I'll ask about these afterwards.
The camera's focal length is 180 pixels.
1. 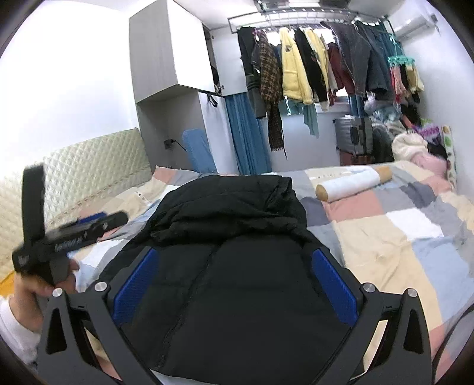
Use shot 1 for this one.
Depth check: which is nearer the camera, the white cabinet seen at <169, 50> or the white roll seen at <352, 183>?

white roll

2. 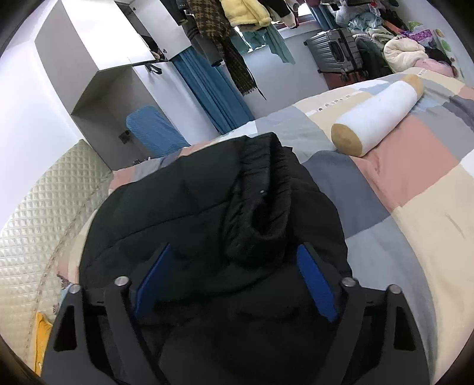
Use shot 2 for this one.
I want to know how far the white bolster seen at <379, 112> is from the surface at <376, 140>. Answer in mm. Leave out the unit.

62

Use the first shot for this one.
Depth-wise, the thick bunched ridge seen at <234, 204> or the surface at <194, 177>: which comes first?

thick bunched ridge seen at <234, 204>

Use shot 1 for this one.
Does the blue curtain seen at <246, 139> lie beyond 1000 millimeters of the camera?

Yes.

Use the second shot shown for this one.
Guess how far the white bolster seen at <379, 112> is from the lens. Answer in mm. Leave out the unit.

232

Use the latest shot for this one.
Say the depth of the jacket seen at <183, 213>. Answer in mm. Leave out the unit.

153

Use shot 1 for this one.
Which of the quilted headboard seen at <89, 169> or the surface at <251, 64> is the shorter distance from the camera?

quilted headboard seen at <89, 169>

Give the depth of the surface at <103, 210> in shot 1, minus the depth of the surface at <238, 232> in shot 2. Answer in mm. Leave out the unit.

672

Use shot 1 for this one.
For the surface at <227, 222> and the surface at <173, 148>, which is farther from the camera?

surface at <173, 148>

